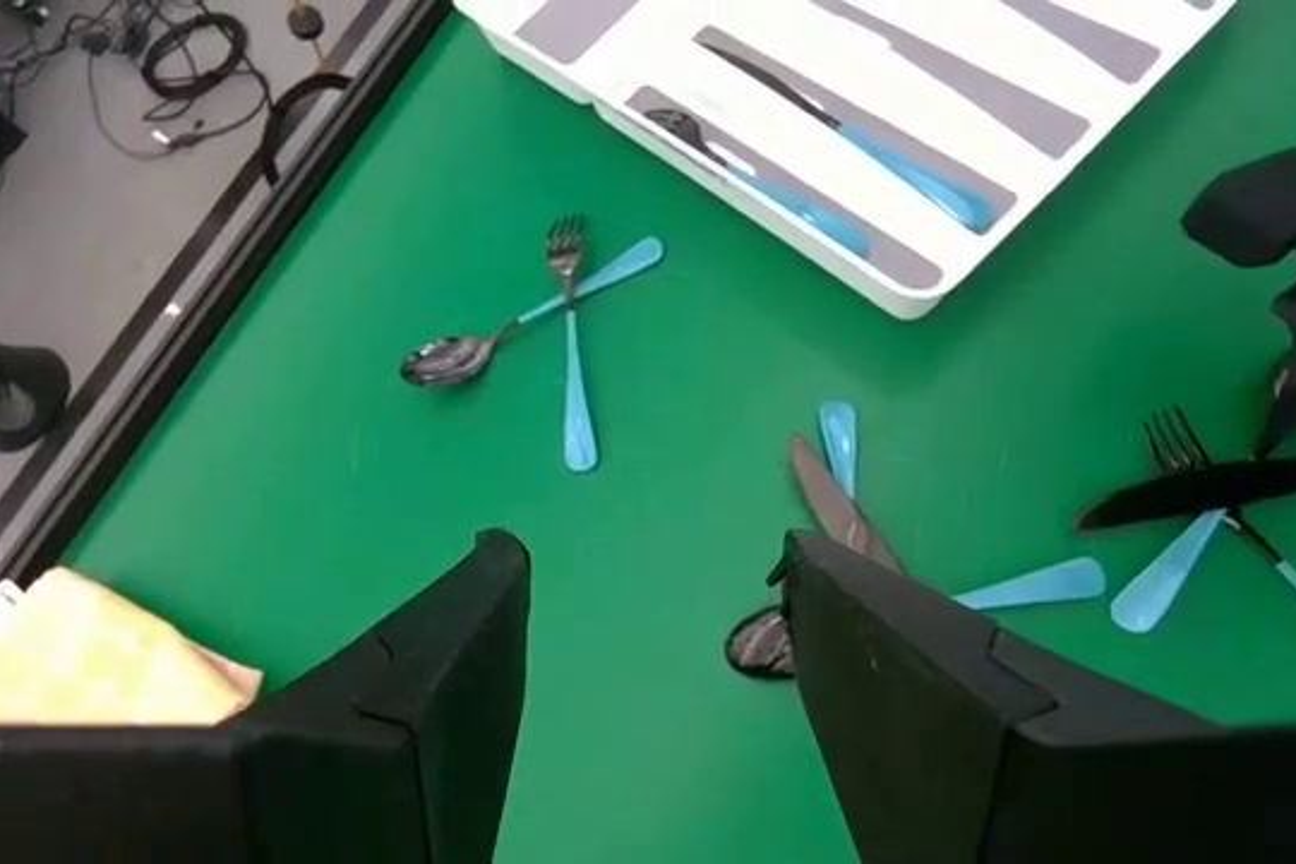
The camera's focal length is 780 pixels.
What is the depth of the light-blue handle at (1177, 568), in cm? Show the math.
Real size ≈ 6.0 cm
Edge pixels: (1120, 626), (1215, 531)
Apparent size = sqrt((1215 - 1120)^2 + (626 - 531)^2) = 134 px
Distance = focal length * real size / apparent size = 780 * 6.0 / 134 = 34.9 cm
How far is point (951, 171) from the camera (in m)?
0.417
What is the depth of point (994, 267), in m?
0.406
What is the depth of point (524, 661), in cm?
9.8
